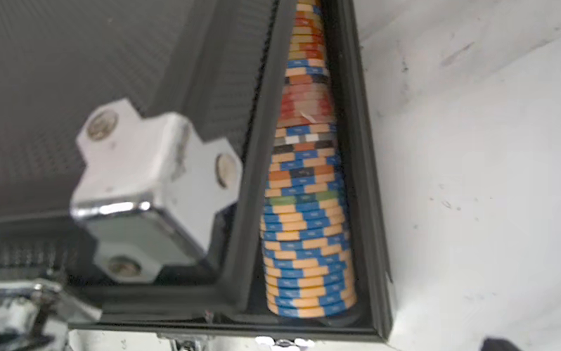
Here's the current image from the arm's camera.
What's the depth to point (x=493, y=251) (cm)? Estimated at 22 cm.
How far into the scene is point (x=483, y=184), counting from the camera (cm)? Somewhere near 22 cm.
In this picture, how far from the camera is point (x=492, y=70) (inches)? Looks like 9 in.
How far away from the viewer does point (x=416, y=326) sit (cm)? The depth is 23 cm.
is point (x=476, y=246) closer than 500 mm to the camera Yes.
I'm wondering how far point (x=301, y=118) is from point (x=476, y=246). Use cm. Best guess: 10 cm.
